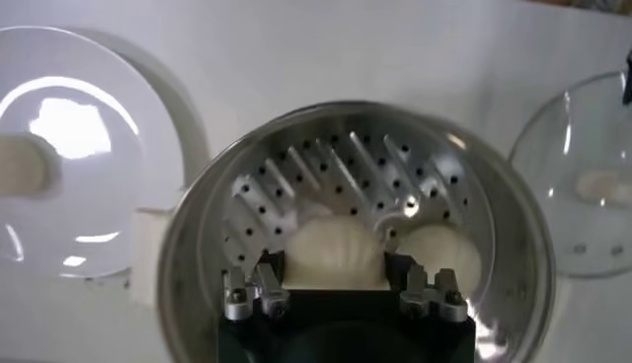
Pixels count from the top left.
point (109,232) distance from lens: 43.1cm
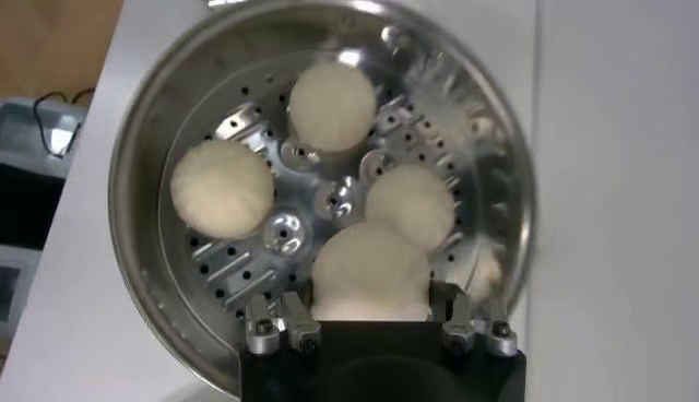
point (650,96) distance from lens: 52.5cm
